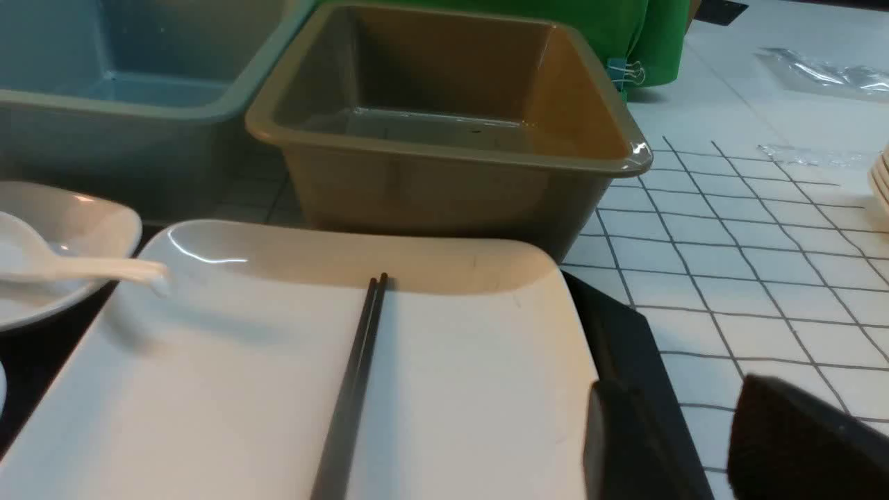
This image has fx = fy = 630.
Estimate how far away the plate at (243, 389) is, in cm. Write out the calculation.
True size: about 24.8 cm
Opposite edges: (68, 359), (592, 359)
Size in the image = 592 - 68 = 524 px
Distance from the camera = focal length * true size / size in the image = 630 * 24.8 / 524 = 29.8 cm
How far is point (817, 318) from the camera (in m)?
0.400
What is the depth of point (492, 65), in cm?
58.1
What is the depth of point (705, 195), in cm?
52.7
